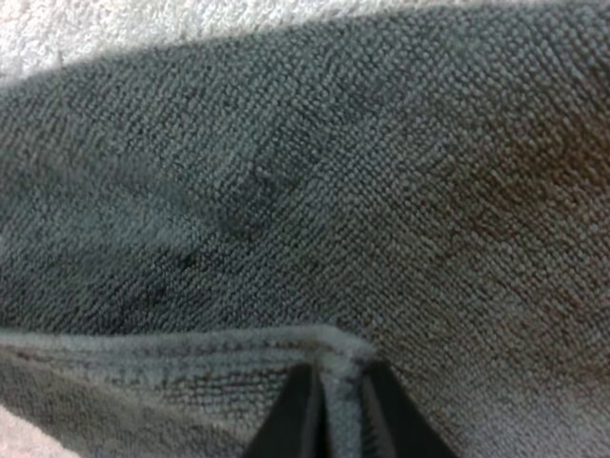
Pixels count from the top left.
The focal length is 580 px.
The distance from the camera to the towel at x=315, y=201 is 130 mm.
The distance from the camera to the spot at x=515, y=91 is 116 mm.
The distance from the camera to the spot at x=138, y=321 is 143 mm.
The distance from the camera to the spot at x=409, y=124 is 123 mm.
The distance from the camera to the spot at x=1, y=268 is 145 mm.
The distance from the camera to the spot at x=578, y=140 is 117 mm.
